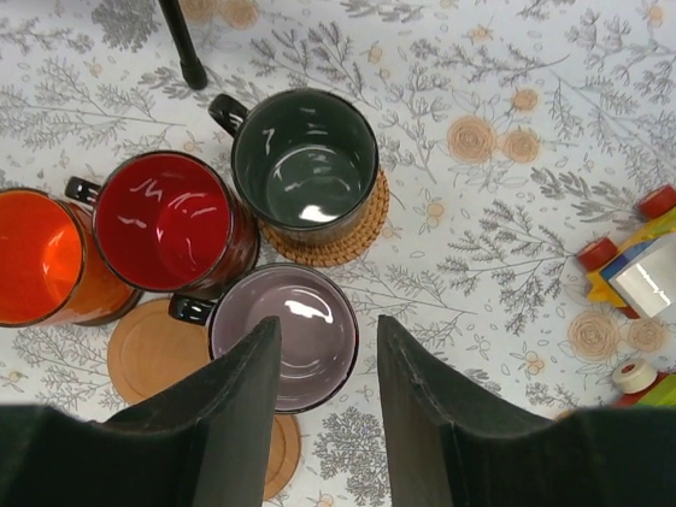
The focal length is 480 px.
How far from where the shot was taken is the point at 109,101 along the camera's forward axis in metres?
0.396

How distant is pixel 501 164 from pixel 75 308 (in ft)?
1.080

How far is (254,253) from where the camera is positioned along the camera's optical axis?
372 millimetres

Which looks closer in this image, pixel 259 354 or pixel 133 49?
pixel 259 354

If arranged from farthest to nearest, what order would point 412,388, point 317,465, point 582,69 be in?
point 582,69
point 317,465
point 412,388

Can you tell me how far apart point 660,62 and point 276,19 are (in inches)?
12.62

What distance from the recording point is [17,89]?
39.9cm

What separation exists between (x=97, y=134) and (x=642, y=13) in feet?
1.528

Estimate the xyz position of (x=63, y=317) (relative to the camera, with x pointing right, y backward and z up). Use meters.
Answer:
(-0.173, -0.294, -0.040)

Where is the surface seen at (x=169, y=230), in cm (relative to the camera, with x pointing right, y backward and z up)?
(-13.1, -36.6, 1.8)

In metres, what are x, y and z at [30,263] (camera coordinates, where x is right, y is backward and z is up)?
(-0.231, -0.350, -0.007)

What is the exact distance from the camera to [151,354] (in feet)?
1.195

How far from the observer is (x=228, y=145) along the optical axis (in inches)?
15.34

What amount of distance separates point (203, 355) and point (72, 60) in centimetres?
27.5

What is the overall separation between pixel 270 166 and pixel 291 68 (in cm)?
9.6

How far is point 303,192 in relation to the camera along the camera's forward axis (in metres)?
0.373

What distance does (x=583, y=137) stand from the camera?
38.5cm

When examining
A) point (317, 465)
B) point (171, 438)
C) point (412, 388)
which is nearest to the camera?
point (171, 438)

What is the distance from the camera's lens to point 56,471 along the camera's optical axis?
0.113 ft

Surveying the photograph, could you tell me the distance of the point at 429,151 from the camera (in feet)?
1.267

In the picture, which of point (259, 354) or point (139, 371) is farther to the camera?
point (139, 371)

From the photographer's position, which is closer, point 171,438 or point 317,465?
point 171,438

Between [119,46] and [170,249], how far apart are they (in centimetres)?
18.6
